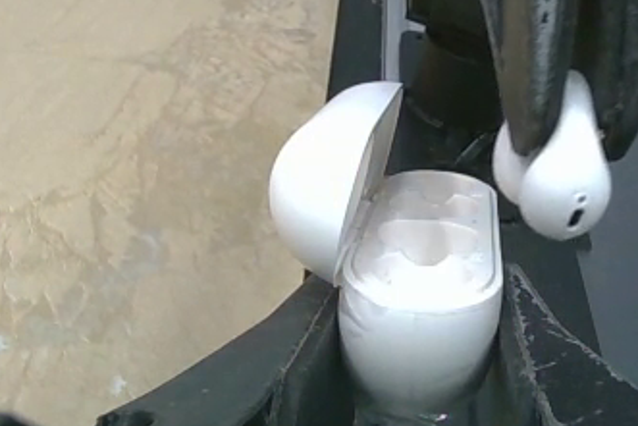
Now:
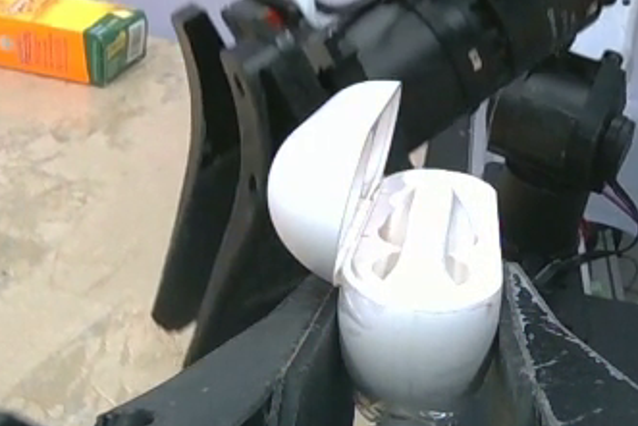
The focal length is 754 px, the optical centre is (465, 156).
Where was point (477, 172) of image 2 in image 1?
[395, 48]
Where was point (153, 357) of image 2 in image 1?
[38, 259]
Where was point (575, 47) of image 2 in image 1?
out of view
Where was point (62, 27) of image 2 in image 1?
out of view
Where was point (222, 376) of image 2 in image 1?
on the gripper
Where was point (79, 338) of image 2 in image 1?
out of view
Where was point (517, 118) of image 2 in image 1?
out of view
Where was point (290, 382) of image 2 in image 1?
on the gripper
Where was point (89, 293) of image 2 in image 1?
out of view
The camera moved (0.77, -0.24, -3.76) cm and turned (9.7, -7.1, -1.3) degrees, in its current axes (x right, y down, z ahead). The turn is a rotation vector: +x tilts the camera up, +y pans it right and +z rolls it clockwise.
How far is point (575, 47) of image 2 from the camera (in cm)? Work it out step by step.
In image 1: out of view, so can't triangulate
Depth: about 45.5 cm
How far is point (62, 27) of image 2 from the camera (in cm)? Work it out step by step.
In image 1: out of view, so can't triangulate
Depth: about 60.5 cm
